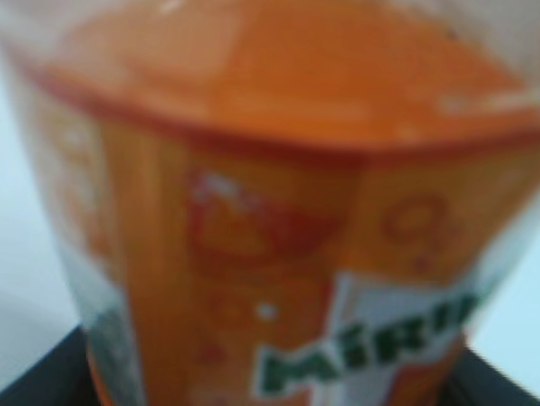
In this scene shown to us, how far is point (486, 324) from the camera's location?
21.2 centimetres

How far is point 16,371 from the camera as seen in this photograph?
17.9 centimetres

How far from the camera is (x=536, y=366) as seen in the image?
7.93 inches

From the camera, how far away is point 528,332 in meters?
0.211

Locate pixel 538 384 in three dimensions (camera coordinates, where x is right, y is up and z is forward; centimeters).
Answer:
(9.2, -6.2, 19.8)

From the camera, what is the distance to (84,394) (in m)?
0.087

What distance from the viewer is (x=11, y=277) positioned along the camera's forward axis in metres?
0.202

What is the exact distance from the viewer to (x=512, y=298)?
221mm

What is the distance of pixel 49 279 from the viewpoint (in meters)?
0.203

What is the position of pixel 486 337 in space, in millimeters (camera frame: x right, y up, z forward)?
(78, -48, 208)

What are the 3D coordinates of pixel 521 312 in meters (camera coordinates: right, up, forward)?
(0.095, -0.041, 0.217)

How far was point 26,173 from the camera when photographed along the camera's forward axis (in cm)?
23.9
